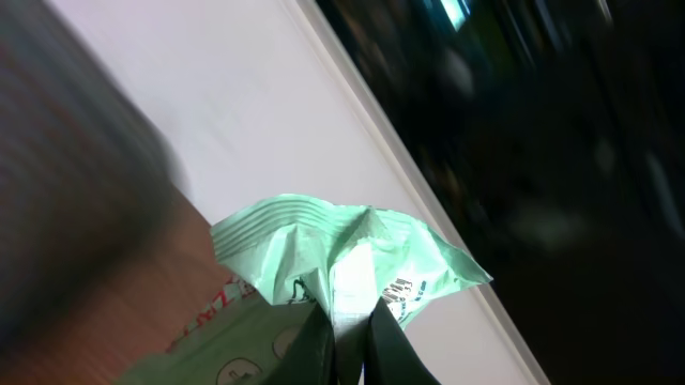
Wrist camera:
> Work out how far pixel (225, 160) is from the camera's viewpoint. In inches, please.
23.4 in.
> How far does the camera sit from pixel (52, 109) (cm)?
50.5 cm.
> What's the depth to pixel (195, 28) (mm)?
504 mm.
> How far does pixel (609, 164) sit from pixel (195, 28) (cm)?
69.9 cm.
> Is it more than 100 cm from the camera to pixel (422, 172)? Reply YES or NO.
NO.
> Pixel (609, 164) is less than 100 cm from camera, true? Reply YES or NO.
YES.
